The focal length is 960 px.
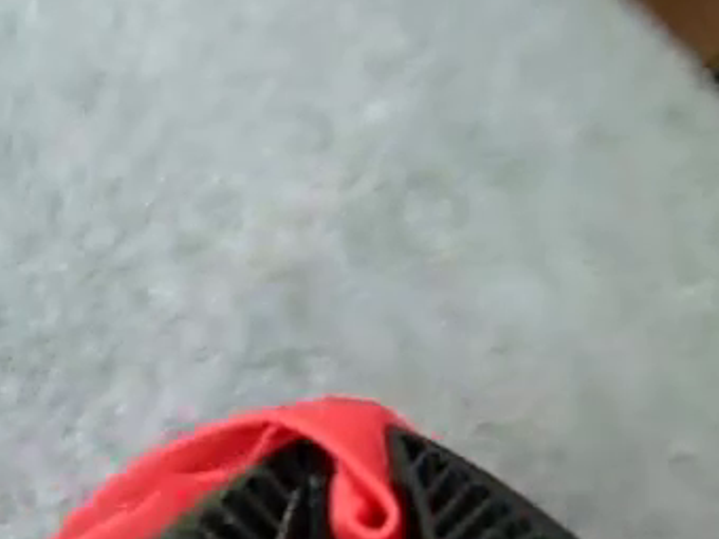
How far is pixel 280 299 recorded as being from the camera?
0.942ft

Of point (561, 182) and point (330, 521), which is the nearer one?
point (330, 521)

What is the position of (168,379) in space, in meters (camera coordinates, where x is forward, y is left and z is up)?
(0.273, 0.054, -0.031)

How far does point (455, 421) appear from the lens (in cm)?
29.0

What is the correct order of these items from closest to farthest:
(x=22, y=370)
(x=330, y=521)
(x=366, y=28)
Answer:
(x=330, y=521) → (x=22, y=370) → (x=366, y=28)

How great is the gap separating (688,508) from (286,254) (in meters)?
0.15

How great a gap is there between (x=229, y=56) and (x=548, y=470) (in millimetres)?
163

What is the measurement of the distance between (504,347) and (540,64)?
0.328 feet

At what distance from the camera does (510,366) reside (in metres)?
0.30

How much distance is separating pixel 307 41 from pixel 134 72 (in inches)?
2.17

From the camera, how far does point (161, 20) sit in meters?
0.30

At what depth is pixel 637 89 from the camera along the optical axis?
0.33 m

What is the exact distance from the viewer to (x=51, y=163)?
0.929ft

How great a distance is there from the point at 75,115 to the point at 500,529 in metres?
0.22

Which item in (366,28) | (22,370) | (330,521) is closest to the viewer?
(330,521)

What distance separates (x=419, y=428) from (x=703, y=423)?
97 mm

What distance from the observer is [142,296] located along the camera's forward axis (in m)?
0.28

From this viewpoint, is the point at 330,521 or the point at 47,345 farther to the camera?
the point at 47,345

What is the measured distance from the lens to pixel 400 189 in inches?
12.03

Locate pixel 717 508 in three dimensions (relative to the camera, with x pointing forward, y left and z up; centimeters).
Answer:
(30.2, -11.5, -7.7)

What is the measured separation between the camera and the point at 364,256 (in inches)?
11.70

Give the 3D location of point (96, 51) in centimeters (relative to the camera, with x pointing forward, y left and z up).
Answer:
(29.6, 7.9, 6.5)
